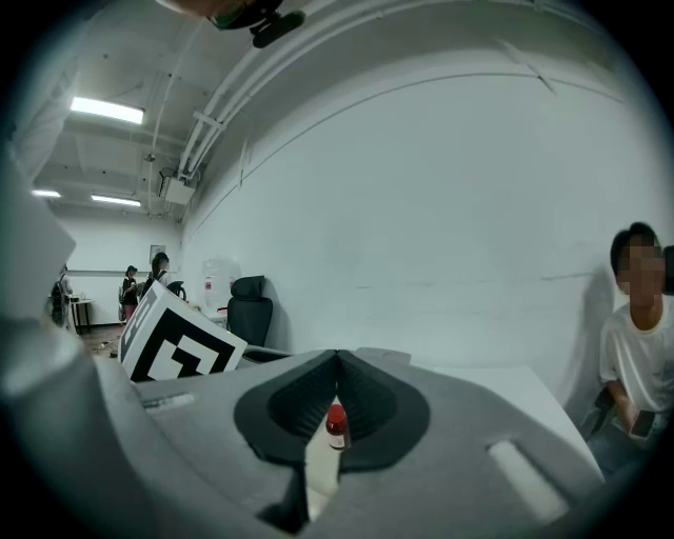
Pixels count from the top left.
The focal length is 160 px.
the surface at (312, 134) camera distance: 86.3 cm
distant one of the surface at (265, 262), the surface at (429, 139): the surface at (265, 262)
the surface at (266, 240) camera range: 103.9 cm
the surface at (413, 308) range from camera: 56.8 cm
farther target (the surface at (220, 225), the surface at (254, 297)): the surface at (220, 225)
